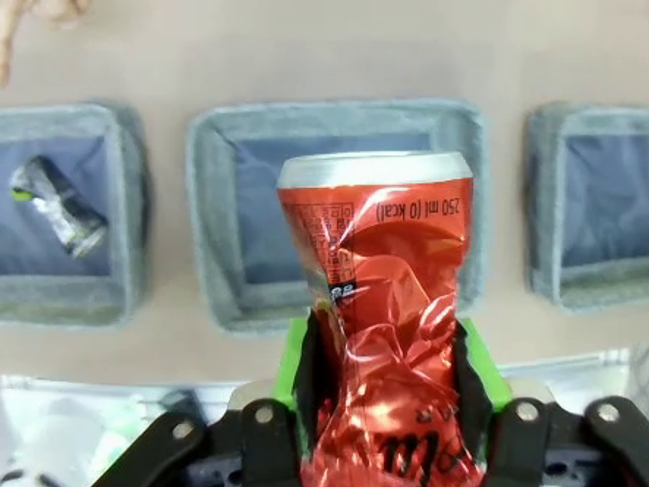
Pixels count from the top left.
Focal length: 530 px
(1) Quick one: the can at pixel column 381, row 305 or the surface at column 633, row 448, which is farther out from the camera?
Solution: The can at pixel column 381, row 305 lies farther out.
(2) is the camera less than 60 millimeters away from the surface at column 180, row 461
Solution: no
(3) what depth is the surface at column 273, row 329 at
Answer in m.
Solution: It's 0.527 meters away.
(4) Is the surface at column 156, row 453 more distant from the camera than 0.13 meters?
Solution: no
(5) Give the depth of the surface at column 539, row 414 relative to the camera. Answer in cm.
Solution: Depth: 10.5 centimeters.
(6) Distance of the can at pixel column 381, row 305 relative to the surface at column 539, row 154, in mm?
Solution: Around 483 millimeters, point to point.
